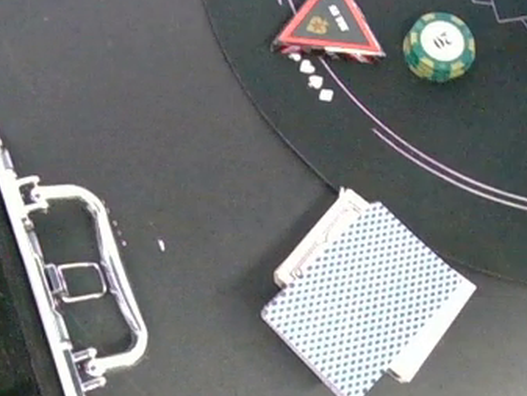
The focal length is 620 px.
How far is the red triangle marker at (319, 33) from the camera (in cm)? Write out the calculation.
True size ≈ 5.2 cm
Opposite edges: (287, 52), (360, 10)
Apparent size = √((360 - 287)² + (52 - 10)²) = 84 px
Distance = focal length × true size / apparent size = 620 × 5.2 / 84 = 38.4 cm
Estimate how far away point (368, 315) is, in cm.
30.7
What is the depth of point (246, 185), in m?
0.356
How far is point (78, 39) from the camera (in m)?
0.367
